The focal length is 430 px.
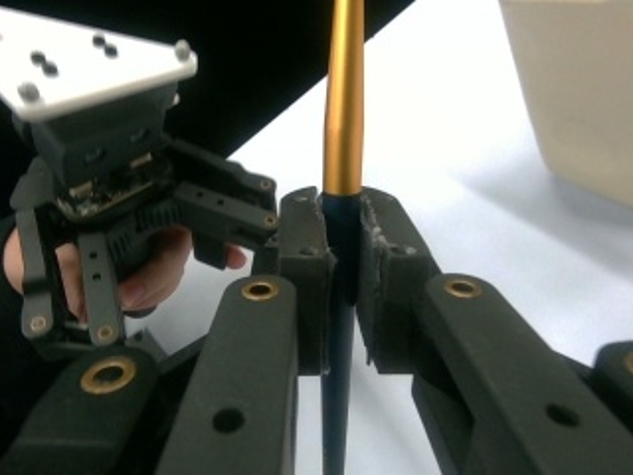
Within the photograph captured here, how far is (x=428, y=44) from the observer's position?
407mm

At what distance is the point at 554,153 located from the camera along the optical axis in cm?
21.4

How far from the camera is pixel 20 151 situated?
0.784 m

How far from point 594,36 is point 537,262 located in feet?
0.339

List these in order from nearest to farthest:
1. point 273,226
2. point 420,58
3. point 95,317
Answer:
point 95,317 → point 273,226 → point 420,58

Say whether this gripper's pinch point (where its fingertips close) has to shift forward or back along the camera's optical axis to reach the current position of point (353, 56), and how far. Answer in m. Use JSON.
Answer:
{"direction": "back", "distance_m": 0.018}

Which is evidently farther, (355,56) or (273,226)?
(273,226)

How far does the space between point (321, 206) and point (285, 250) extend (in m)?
0.024

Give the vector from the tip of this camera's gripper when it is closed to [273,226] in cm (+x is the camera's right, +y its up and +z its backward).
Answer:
(-2.4, 1.1, -7.1)

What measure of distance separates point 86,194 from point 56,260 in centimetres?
3.0

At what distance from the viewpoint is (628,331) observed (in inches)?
6.77

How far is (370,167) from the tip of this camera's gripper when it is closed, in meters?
0.230

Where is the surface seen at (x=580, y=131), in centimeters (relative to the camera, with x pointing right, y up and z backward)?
(11.3, 4.5, -18.7)

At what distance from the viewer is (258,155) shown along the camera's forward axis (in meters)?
0.436

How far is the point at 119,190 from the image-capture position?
0.180m

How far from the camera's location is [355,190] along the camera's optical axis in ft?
0.331

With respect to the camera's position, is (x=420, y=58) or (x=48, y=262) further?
(x=420, y=58)

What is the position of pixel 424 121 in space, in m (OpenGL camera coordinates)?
(0.083, 0.089, -0.332)

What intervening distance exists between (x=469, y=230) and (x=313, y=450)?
0.143 m

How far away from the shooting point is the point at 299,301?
82 millimetres

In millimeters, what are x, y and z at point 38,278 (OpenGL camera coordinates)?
(-101, -15, -153)

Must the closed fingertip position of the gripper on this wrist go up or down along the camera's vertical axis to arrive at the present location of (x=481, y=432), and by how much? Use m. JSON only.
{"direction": "down", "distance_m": 0.019}

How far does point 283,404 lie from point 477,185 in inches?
9.47

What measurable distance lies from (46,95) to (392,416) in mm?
189

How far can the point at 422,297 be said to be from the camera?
3.12 inches

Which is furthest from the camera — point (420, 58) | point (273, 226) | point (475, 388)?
point (420, 58)

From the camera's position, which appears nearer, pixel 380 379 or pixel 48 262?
pixel 48 262
